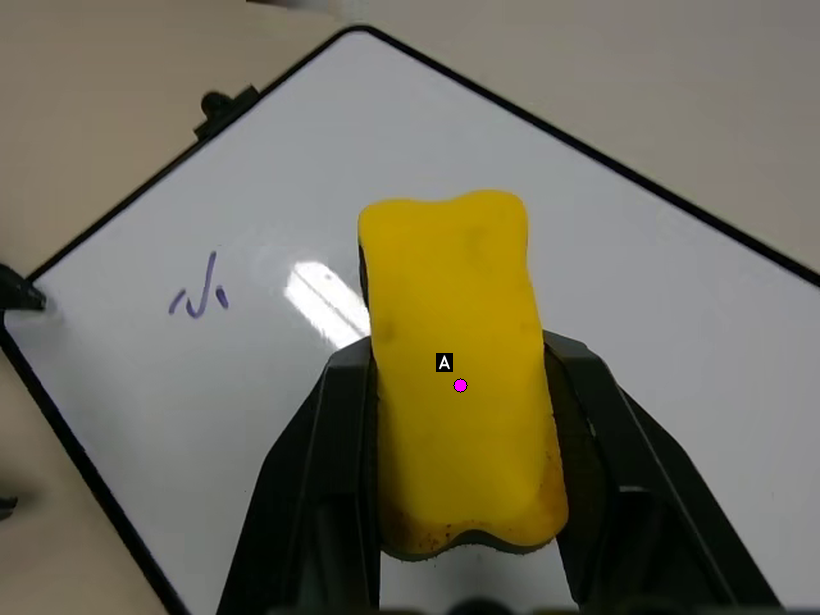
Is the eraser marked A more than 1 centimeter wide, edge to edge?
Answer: Yes
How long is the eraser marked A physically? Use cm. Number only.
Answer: 6.2
